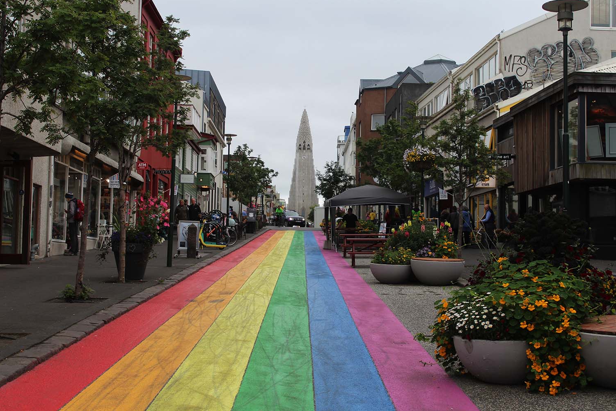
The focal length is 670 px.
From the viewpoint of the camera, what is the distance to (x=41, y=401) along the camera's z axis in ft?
18.0

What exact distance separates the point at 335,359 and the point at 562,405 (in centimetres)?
258

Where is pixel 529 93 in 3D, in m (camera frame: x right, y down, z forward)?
(11.18, -5.64, 33.92)

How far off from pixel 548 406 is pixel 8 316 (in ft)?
22.7

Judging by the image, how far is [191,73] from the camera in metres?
67.1

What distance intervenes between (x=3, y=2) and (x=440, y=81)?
41779 mm

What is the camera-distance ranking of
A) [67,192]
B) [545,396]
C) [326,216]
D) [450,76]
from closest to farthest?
[545,396] < [67,192] < [326,216] < [450,76]

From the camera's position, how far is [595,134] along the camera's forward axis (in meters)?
22.1

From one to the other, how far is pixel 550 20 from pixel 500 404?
35.1 meters

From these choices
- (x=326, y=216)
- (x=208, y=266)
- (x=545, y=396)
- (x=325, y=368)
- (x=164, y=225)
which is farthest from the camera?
(x=326, y=216)

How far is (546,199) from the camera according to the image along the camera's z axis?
25059 mm

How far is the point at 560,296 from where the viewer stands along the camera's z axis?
5.75 metres

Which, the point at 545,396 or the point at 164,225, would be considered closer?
the point at 545,396

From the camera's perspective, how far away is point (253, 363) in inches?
275

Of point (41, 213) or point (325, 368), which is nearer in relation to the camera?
point (325, 368)

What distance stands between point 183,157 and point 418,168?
28.8m

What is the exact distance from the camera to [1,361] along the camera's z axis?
6.44m

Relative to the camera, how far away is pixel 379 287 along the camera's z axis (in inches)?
557

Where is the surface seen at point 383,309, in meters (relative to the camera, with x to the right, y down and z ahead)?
(1.24, 1.70, 11.00)

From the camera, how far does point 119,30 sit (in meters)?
11.6

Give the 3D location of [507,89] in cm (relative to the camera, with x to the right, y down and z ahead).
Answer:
(1044, -607, 3507)

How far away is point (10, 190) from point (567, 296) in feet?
48.3

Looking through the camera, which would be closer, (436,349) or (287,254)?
(436,349)
